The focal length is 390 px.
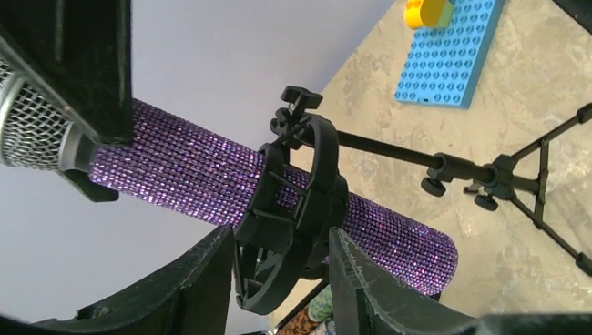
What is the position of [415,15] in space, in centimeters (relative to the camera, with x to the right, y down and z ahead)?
(16.7, -21.2, 54.3)

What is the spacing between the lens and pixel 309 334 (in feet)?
2.076

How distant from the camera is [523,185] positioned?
38.1 centimetres

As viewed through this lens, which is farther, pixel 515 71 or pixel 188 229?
pixel 188 229

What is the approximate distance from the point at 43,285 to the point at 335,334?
86.8 centimetres

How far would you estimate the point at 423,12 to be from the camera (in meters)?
0.538

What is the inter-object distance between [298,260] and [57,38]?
0.122 m

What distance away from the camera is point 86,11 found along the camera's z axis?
0.149 metres

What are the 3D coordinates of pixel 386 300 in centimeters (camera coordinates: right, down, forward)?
(1.8, 2.7, 7.7)

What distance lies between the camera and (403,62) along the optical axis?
64.9 cm

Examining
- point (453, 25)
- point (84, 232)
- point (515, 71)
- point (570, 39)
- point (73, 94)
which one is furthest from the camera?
point (84, 232)

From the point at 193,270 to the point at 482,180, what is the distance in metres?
0.324

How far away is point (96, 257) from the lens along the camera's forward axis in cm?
74.2

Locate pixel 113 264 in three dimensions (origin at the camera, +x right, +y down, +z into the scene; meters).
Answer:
(-0.350, 0.186, 0.748)

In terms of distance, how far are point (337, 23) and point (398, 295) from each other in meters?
0.742

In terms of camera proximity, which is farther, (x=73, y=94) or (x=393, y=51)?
(x=393, y=51)

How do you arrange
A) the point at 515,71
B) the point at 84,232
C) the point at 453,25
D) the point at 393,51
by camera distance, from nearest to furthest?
the point at 515,71 → the point at 453,25 → the point at 393,51 → the point at 84,232

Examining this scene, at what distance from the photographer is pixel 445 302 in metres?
0.477

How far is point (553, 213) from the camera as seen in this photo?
399 millimetres

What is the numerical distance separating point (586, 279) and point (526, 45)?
0.914ft

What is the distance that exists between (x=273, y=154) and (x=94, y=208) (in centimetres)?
74.4

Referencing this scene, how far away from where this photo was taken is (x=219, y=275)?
0.323 feet

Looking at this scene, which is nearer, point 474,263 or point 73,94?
point 73,94
